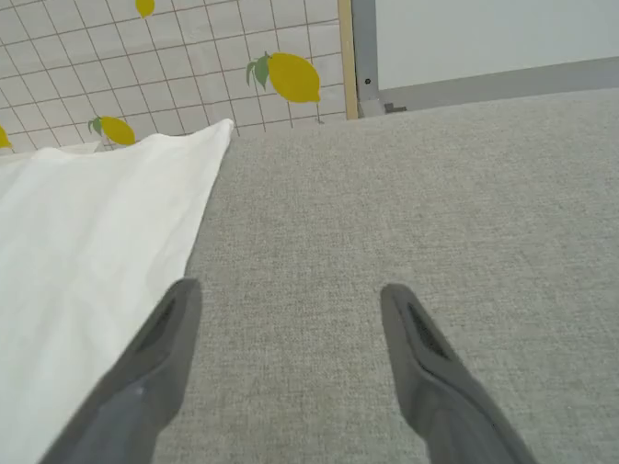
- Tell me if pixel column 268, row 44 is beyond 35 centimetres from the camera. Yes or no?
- Yes.
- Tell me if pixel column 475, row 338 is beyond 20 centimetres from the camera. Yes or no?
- No.
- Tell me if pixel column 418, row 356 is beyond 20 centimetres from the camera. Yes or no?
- No.
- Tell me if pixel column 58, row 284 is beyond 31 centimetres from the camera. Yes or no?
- No.
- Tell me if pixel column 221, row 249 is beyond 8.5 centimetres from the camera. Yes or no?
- Yes.
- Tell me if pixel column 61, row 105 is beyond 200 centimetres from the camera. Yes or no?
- No.
